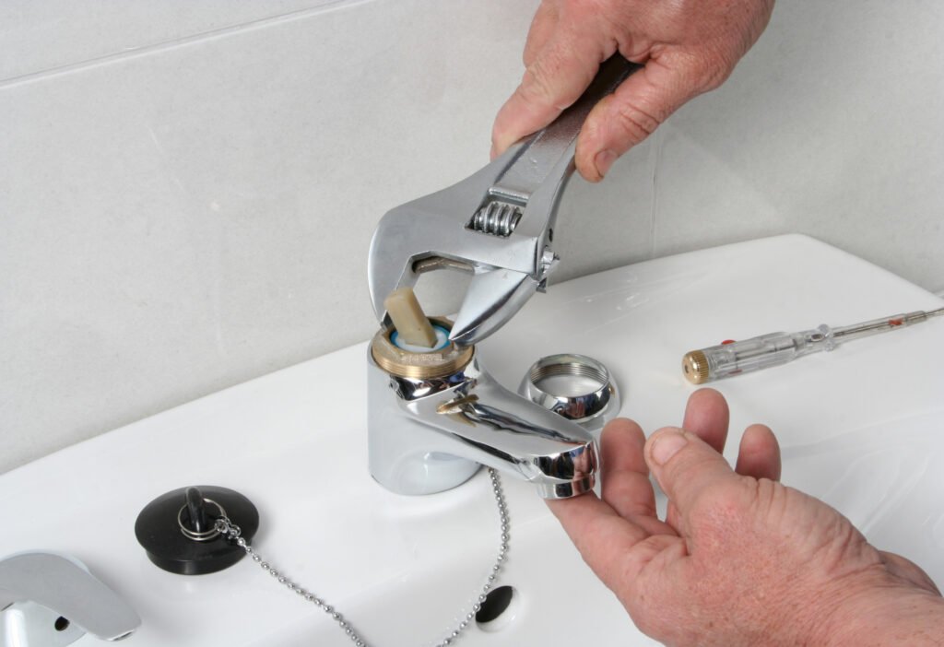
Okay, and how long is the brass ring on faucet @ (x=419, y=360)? 4.0 cm
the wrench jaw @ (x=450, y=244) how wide 6.7 cm
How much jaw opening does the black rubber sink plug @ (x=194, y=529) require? 4.9 cm
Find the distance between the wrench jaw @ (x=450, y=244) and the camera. 57.8 cm
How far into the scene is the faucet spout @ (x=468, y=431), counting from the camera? 56.3 cm
